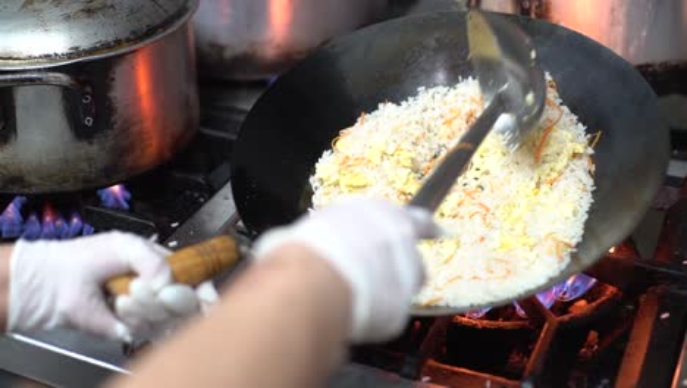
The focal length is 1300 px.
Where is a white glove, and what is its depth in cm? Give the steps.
Location: (81, 284)
Opposite edges: (9, 287), (187, 296)
Size in the image = sqrt((187 - 9)**2 + (296 - 287)**2) = 178 px
Physical size ~ 14.0 cm
Depth = focal length * physical size / size in the image = 1300 * 14.0 / 178 = 102.2 cm
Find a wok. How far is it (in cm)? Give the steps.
Location: (432, 65)
Opposite edges: (250, 115), (667, 130)
Size in the image = sqrt((667 - 250)**2 + (130 - 115)**2) = 417 px
Physical size ~ 43.5 cm
Depth = focal length * physical size / size in the image = 1300 * 43.5 / 417 = 135.6 cm
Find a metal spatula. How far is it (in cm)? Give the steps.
Location: (499, 93)
Opposite edges: (433, 210), (521, 31)
Size in the image = sqrt((521 - 433)**2 + (210 - 31)**2) = 199 px
Physical size ~ 19.6 cm
Depth = focal length * physical size / size in the image = 1300 * 19.6 / 199 = 128.0 cm
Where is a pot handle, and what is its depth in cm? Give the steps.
Location: (191, 263)
Opposite edges: (106, 290), (241, 249)
Size in the image = sqrt((241 - 106)**2 + (290 - 249)**2) = 141 px
Physical size ~ 10.6 cm
Depth = focal length * physical size / size in the image = 1300 * 10.6 / 141 = 97.7 cm
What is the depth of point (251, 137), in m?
1.34
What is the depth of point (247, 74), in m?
1.62
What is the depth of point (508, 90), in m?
1.28
